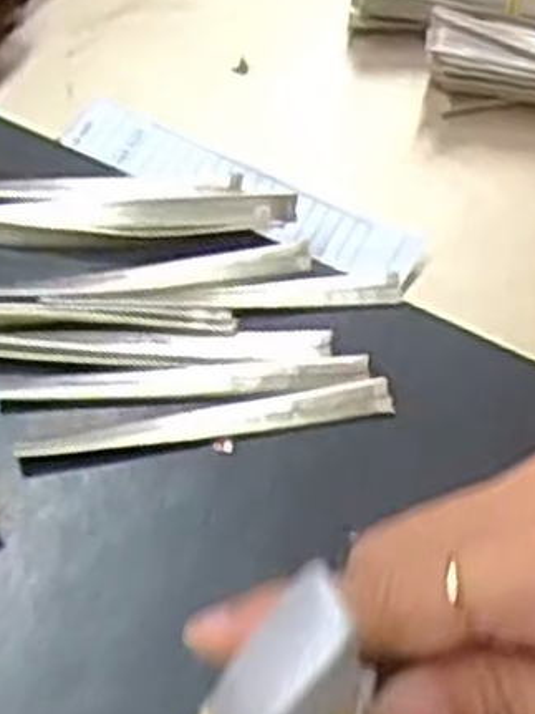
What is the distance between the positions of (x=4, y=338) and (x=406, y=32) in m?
0.215

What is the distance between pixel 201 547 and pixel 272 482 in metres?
0.032

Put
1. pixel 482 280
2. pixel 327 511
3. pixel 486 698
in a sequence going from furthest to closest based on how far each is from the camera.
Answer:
1. pixel 482 280
2. pixel 327 511
3. pixel 486 698

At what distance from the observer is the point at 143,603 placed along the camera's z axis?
398 millimetres

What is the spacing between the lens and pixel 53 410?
1.405 ft

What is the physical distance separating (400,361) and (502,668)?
180mm

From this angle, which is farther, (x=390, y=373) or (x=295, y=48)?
(x=295, y=48)

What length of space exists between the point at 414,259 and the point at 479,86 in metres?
0.079

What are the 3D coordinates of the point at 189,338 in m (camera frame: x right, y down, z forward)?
(-0.026, -0.006, 0.437)

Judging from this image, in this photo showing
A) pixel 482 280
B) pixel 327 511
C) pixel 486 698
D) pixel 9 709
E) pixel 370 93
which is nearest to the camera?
pixel 486 698

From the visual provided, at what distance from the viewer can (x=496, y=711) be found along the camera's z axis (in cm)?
27.0

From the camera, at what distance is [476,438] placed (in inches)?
16.80

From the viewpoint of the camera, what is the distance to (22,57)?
53.1 cm

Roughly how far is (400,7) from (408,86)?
0.101ft

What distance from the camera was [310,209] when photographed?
19.26 inches

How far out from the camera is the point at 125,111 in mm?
515

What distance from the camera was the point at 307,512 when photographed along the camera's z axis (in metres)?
0.416

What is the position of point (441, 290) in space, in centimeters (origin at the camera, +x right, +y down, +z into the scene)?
(6.4, -2.4, 48.0)

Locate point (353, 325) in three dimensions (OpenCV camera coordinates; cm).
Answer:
(2.9, -1.0, 43.9)

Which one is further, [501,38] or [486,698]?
[501,38]

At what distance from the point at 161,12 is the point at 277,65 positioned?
0.172 feet

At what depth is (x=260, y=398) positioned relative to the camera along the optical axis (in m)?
0.428

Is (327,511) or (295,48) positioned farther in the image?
(295,48)
